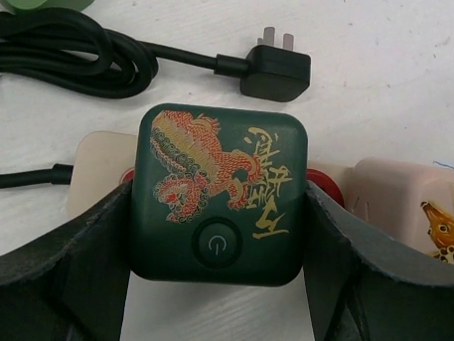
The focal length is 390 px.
Query: On the screen, to get to the dark green cube at [220, 184], which vertical direction does the black plug need to take?
Result: down
Query: I need to know whether the dark green cube at [220, 184] is narrow enough for fingers that open to 10 centimetres. Is it? Write 1 for yes and 0 for no.
Result: 1
Query: Imagine the robot picked up the dark green cube at [220, 184] and placed it at the black plug. Would it have moved the object closer to the camera or farther from the camera?
Result: farther
